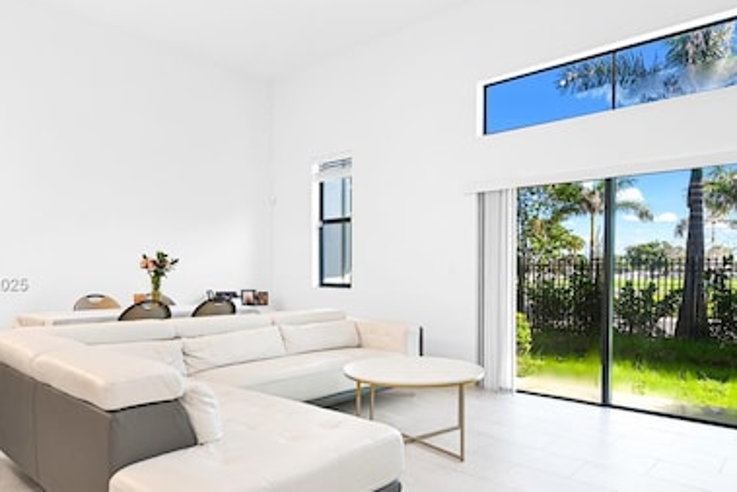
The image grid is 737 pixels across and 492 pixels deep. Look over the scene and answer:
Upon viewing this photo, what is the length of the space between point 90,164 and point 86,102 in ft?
2.08

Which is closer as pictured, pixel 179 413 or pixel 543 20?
pixel 179 413

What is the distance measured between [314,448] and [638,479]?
1.86 meters

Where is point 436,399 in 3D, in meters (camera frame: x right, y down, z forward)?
(0.59, 1.33, 4.33)

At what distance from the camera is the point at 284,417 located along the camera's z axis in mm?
2393

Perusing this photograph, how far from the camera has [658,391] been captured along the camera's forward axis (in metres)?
3.91

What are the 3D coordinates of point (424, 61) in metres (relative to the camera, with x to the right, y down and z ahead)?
(0.60, -1.87, 5.46)

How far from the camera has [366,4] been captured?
17.2 ft

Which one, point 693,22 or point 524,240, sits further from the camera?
point 524,240

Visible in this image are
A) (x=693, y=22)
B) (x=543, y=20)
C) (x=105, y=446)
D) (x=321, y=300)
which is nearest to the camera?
(x=105, y=446)

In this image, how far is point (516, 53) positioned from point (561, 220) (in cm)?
155

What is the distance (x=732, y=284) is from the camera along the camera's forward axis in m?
3.60

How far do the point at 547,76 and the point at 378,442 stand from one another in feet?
12.3

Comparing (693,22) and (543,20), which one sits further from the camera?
(543,20)

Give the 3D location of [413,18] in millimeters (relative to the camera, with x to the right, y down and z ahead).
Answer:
(481, -2308, 5502)

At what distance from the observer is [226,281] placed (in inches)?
265

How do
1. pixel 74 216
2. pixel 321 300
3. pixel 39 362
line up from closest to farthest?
pixel 39 362, pixel 74 216, pixel 321 300

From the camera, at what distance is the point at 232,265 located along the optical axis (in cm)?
679

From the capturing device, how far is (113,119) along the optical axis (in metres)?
5.85

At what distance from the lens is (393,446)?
83.8 inches

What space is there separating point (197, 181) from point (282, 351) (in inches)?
123

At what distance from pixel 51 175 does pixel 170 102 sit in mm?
1579

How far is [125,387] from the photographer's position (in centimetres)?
183
